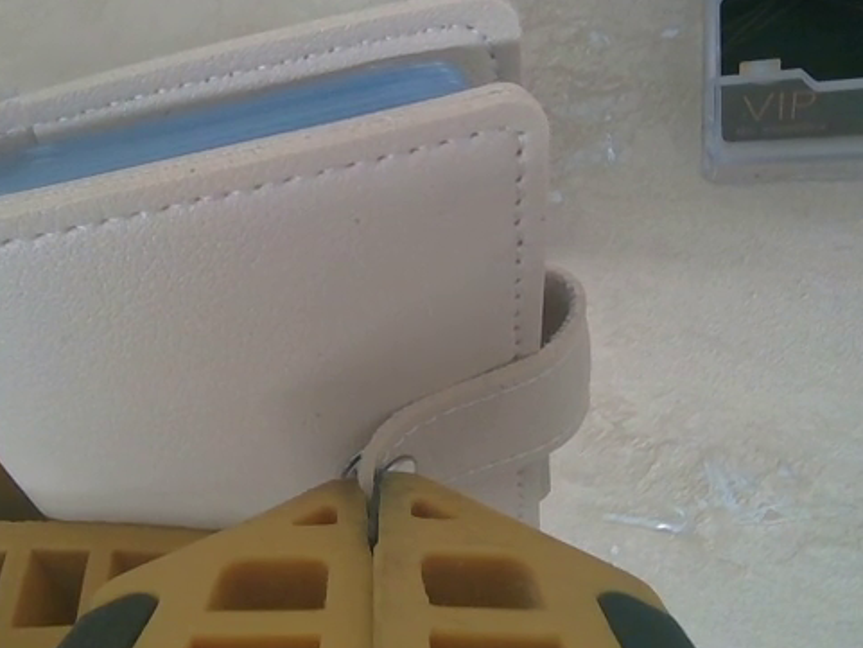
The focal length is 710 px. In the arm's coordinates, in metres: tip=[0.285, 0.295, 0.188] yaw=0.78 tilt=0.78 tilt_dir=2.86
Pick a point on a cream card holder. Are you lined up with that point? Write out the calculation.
Cream card holder: pixel (237, 298)
Where the gripper would land if it went straight down: (597, 439)
Offset right in the image ≈ -0.004 m
Offset up in the image ≈ 0.025 m
Image right, in the arm's axes = (cos(yaw), sin(yaw)) = (cos(0.78), sin(0.78)) = (0.711, 0.703)
Image up, in the arm's axes = (-sin(yaw), cos(yaw)) = (-0.703, 0.711)
Move = offset right × image right + offset up × image up = -0.004 × (0.711, 0.703) + 0.025 × (-0.703, 0.711) = (-0.020, 0.015) m
Target = tip + move = (0.285, 0.295) + (-0.020, 0.015) = (0.265, 0.310) m
Length of the move = √((-0.020)² + 0.015²) = 0.025 m
Lined up (within 0.02 m)? 0.025 ≥ 0.02, so no
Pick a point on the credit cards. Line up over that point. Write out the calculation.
Credit cards: pixel (148, 137)
Where the gripper would land if it went straight down: (597, 439)
Offset right in the image ≈ -0.014 m
Offset up in the image ≈ 0.044 m
Image right, in the arm's axes = (cos(yaw), sin(yaw)) = (cos(0.78), sin(0.78)) = (0.711, 0.703)
Image up, in the arm's axes = (-sin(yaw), cos(yaw)) = (-0.703, 0.711)
Move = offset right × image right + offset up × image up = -0.014 × (0.711, 0.703) + 0.044 × (-0.703, 0.711) = (-0.041, 0.021) m
Target = tip + move = (0.285, 0.295) + (-0.041, 0.021) = (0.244, 0.316) m
Length of the move = √((-0.041)² + 0.021²) = 0.046 m
Lined up to begin with (within 0.02 m)? 0.046 ≥ 0.02, so no
